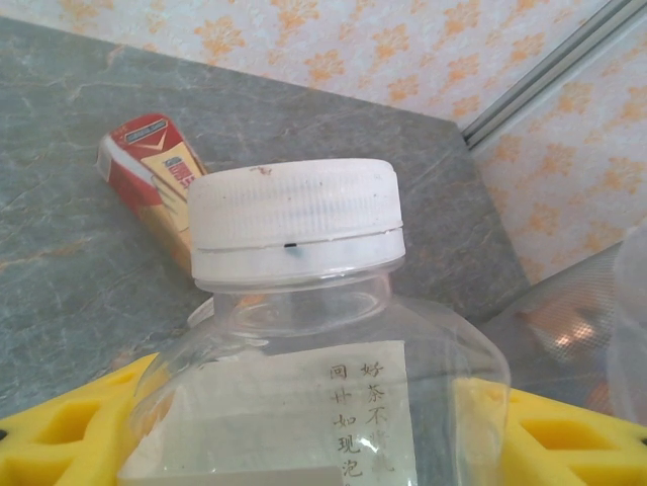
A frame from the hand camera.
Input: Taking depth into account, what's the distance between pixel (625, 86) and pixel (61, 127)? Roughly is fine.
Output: 0.70 meters
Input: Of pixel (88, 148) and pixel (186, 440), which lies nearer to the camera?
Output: Pixel (186, 440)
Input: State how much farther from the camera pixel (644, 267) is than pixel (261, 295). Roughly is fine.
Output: 0.22 meters
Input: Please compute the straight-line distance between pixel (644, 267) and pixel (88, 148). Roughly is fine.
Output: 0.46 meters
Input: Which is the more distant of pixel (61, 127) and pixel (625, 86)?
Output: Pixel (625, 86)
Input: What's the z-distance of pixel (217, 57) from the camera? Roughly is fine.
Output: 0.48 meters
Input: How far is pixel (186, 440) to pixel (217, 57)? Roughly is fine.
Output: 0.51 meters
